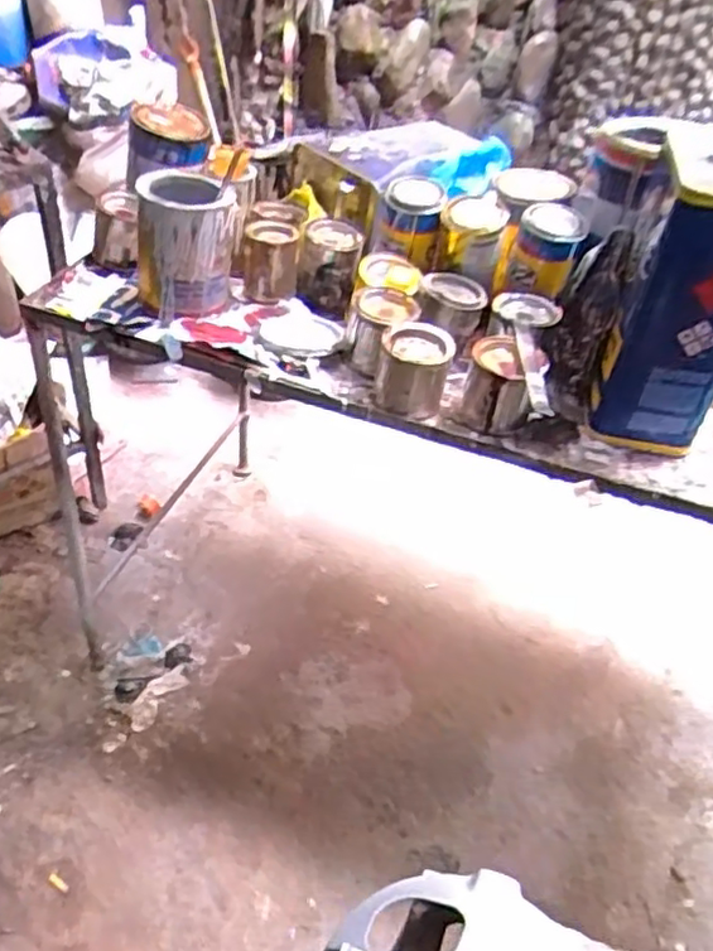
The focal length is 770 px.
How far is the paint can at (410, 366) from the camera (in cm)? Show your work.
Opposite edges: (425, 323), (398, 417)
True size ≈ 10.4 cm
Apparent size = √((425 − 398)² + (417 − 323)²) = 98 px
Depth = focal length × true size ÷ apparent size = 770 × 10.4 ÷ 98 = 81.7 cm
